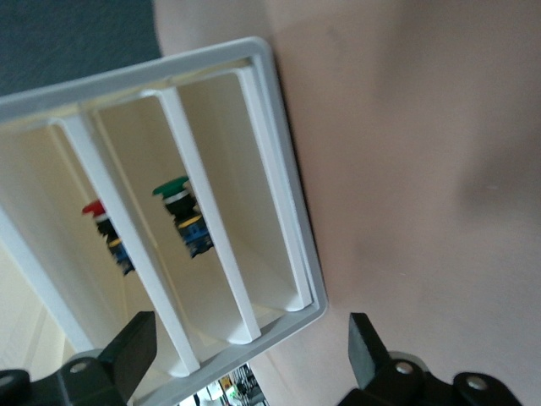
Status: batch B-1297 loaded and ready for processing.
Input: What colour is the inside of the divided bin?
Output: The inside of the bin is white.
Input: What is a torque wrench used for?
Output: A torque wrench is used to tighten bolts or nuts to a set amount of torque.
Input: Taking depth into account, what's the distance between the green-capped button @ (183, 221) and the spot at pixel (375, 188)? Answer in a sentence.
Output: The vector from the green-capped button @ (183, 221) to the spot at pixel (375, 188) has a length of 195 mm.
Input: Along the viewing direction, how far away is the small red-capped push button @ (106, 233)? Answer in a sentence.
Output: From the lens, the small red-capped push button @ (106, 233) is about 322 mm away.
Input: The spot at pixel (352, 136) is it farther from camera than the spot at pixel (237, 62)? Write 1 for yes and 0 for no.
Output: 0
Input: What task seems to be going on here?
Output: Sorting parts into or picking them from a bin
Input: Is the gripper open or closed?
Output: It is open.
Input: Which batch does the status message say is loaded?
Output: B-1297
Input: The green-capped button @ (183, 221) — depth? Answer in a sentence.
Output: The estimated depth of the green-capped button @ (183, 221) from the camera is 328 mm.
